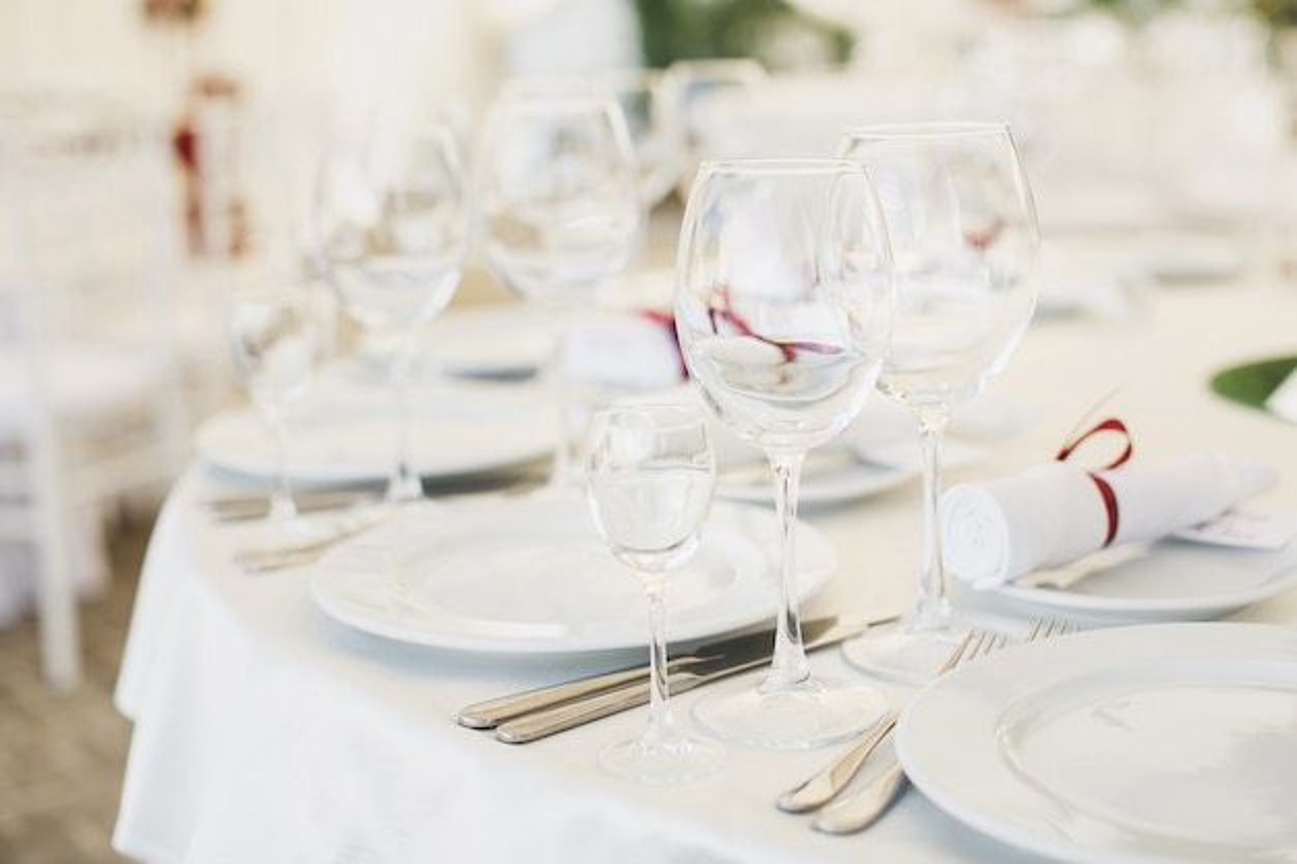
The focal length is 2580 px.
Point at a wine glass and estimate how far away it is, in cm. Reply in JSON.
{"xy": [784, 380], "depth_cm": 101.6}
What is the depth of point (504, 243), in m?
1.419
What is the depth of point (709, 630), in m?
1.100
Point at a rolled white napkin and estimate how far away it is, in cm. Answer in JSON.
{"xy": [1082, 512], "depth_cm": 117.6}
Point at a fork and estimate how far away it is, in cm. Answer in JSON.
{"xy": [894, 771], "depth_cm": 96.9}
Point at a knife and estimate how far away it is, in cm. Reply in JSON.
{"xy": [622, 676], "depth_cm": 108.1}
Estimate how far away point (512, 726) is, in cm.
103.1
